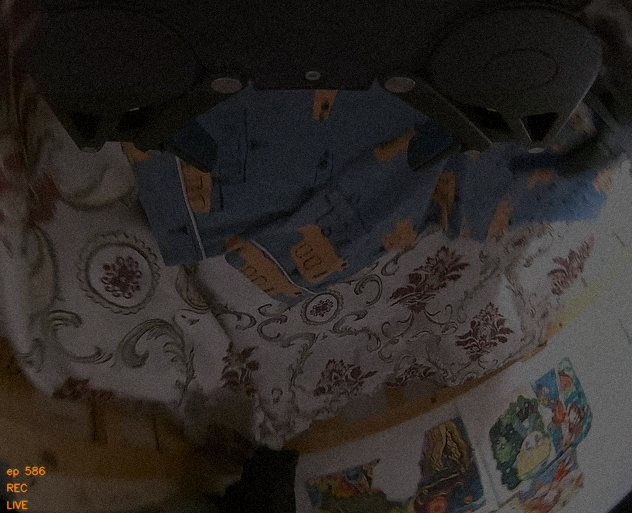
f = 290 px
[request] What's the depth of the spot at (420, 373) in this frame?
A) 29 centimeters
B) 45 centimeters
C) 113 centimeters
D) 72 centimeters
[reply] D) 72 centimeters
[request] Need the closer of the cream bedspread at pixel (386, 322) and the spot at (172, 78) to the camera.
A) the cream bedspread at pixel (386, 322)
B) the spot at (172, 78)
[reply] B) the spot at (172, 78)
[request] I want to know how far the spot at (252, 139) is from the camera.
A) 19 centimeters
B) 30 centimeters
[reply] A) 19 centimeters
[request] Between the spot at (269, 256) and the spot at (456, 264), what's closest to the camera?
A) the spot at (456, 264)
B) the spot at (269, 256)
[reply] B) the spot at (269, 256)
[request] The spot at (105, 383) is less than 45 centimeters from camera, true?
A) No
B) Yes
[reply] B) Yes
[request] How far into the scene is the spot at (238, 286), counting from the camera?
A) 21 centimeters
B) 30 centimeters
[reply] B) 30 centimeters
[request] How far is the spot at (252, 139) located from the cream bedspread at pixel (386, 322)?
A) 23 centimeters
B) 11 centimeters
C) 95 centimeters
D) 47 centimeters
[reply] D) 47 centimeters
